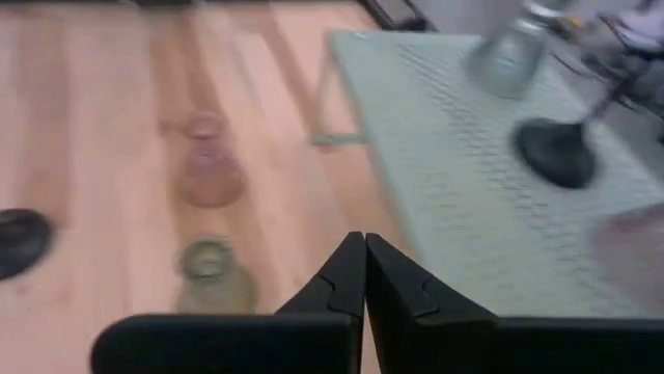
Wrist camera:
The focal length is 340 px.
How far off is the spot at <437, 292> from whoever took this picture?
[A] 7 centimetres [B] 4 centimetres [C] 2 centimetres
A

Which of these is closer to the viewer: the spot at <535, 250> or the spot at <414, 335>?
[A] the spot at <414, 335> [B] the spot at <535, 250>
A

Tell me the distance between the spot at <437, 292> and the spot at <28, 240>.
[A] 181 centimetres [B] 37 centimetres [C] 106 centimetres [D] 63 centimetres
B

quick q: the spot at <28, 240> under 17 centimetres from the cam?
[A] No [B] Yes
A

